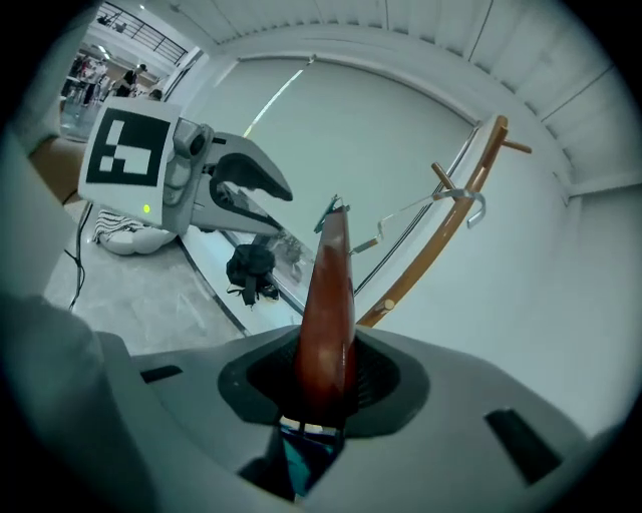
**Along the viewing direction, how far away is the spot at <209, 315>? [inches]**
approx. 43.0 in

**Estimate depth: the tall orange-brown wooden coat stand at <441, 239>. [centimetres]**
approx. 24.4 cm

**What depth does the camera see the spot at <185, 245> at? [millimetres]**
approx. 1310 mm

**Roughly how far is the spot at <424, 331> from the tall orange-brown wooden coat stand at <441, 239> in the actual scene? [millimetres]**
approx. 777 mm

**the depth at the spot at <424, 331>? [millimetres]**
approx. 732 mm

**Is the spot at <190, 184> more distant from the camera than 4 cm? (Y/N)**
Y

